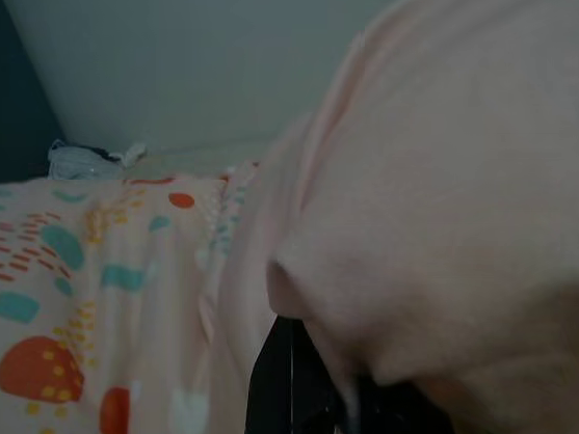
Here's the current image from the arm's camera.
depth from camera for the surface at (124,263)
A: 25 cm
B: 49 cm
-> A
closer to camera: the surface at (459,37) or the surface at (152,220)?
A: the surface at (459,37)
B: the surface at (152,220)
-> A
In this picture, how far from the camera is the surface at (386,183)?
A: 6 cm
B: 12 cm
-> A
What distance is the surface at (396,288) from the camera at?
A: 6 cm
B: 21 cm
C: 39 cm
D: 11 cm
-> A
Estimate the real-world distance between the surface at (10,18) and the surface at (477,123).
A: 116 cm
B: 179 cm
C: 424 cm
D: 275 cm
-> A
